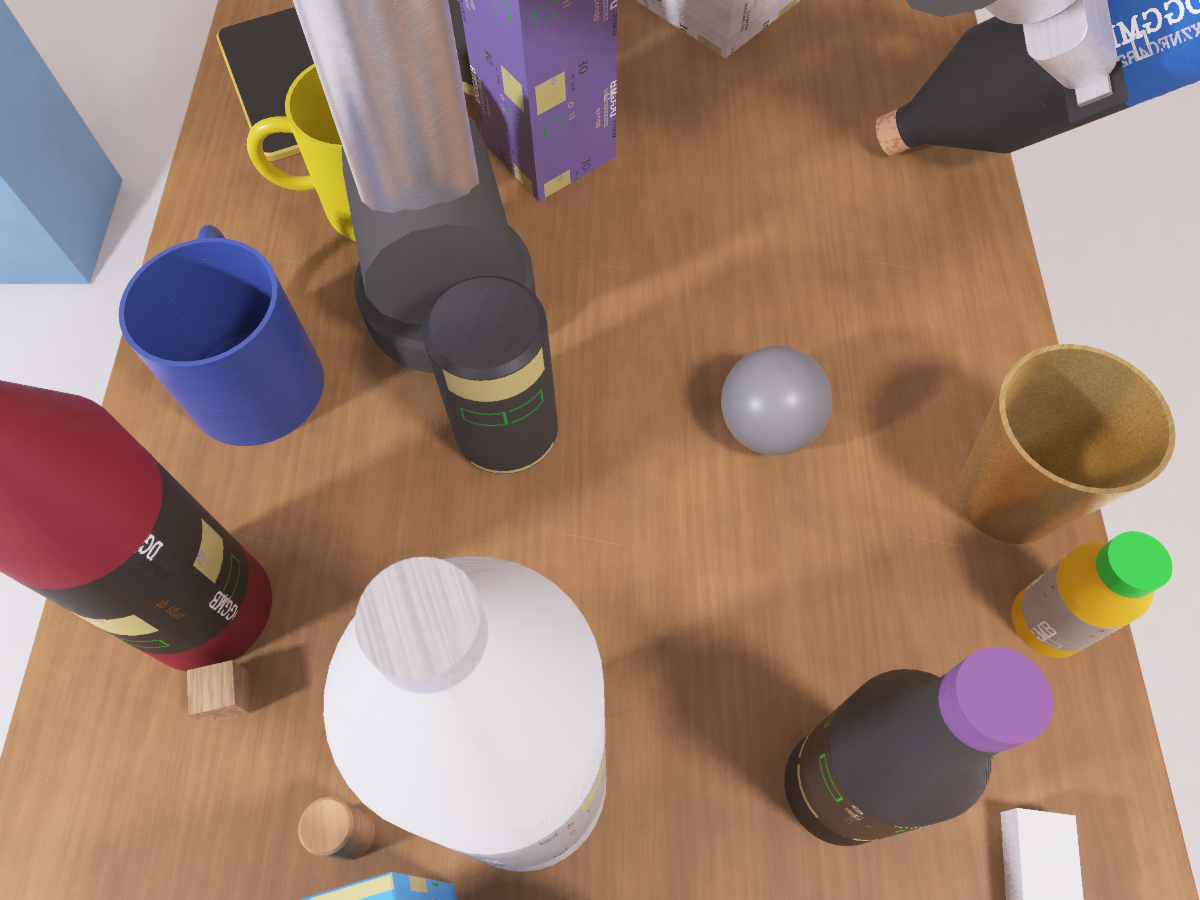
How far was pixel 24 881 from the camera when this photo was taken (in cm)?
47.9

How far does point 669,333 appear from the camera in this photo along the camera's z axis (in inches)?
24.71

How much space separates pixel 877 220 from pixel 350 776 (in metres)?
0.548

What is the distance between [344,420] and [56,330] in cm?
106.5

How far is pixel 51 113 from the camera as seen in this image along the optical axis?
1.348 meters

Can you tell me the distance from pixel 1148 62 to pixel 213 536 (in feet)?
1.935

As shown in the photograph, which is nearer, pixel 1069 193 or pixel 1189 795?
pixel 1189 795

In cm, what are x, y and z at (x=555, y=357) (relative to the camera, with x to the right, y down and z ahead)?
(-3.0, -6.2, 62.0)

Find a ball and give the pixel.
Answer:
[776,400]

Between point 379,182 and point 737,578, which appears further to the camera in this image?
point 737,578

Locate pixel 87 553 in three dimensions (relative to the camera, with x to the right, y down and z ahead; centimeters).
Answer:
(-20.9, 4.2, 37.8)

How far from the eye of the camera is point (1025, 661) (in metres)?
0.295

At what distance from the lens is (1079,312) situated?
1.412 metres

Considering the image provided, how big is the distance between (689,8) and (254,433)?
18.61 inches

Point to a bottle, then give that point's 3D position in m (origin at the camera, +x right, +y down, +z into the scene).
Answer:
(1091, 593), at (0.245, 0.071, 0.461)

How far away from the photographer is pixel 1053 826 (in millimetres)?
466

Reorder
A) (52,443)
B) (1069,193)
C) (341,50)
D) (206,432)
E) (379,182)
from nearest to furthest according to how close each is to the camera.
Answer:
(52,443) → (341,50) → (379,182) → (206,432) → (1069,193)

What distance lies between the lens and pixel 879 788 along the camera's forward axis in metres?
0.358

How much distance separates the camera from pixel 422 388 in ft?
2.001
